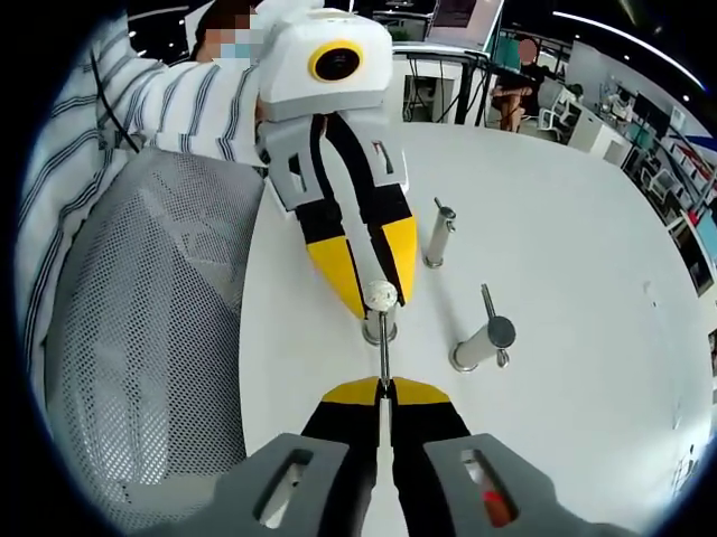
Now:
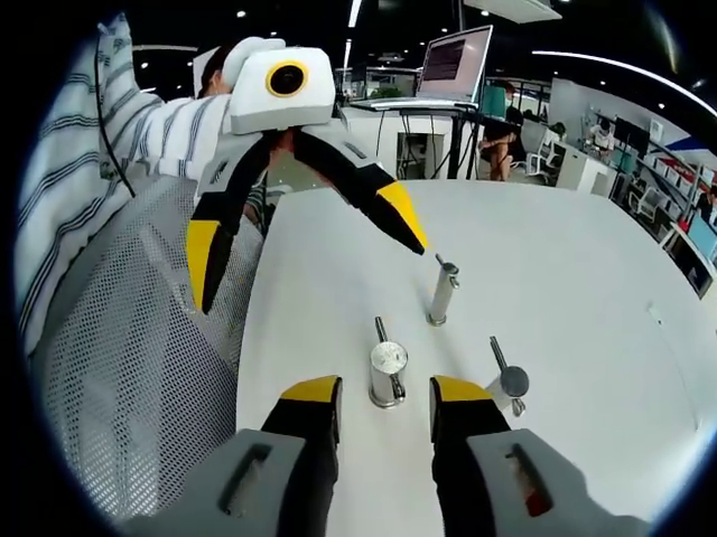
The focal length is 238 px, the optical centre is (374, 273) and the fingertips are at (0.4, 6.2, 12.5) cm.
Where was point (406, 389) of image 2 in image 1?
[398, 328]
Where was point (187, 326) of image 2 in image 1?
[191, 273]
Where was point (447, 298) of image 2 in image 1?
[444, 241]
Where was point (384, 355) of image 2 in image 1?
[375, 293]
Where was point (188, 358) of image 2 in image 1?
[193, 305]
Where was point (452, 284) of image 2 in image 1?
[448, 228]
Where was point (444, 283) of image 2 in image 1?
[441, 227]
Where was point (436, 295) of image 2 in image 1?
[433, 238]
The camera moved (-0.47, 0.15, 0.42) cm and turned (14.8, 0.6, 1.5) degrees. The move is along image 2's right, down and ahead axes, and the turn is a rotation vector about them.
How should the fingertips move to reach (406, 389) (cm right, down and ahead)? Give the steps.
In image 1: (398, 328)
Lens distortion: too large to triangulate
Estimated depth ~ 16.3 cm
Right of the camera ~ 2.4 cm
Down from the camera ~ 8.8 cm
From the fingertips = (right, down, depth) - fingertips = (2.4, 8.8, 16.3) - (0.4, 6.2, 12.5) = (2.0, 2.6, 3.8) cm
Between the fingers? no
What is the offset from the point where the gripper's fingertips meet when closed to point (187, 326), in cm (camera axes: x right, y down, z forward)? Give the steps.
In image 1: (191, 273)
Lens distortion: too large to triangulate
Estimated depth ~ 17.1 cm
Right of the camera ~ -17.8 cm
Down from the camera ~ 5.0 cm
From the fingertips = (right, down, depth) - fingertips = (-17.8, 5.0, 17.1) - (0.4, 6.2, 12.5) = (-18.2, -1.2, 4.6) cm
Between the fingers? no
